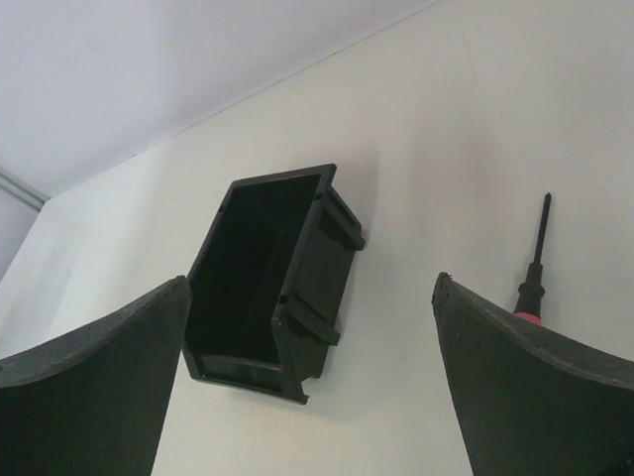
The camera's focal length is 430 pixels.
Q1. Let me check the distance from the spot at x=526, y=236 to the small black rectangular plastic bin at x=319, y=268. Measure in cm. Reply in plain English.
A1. Measured in 3D, the distance from the spot at x=526, y=236 to the small black rectangular plastic bin at x=319, y=268 is 15.0 centimetres.

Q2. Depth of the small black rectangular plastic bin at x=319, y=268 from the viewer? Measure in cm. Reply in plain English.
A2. The small black rectangular plastic bin at x=319, y=268 is at a depth of 32.5 centimetres.

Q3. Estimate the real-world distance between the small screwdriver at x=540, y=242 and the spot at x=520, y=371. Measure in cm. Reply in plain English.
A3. A string stretched from the small screwdriver at x=540, y=242 to the spot at x=520, y=371 would measure 23.2 centimetres.

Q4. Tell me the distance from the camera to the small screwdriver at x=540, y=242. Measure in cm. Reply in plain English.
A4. The camera is separated from the small screwdriver at x=540, y=242 by 28.9 centimetres.

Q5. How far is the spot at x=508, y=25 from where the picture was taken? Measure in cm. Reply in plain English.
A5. The depth of the spot at x=508, y=25 is 43.0 centimetres.

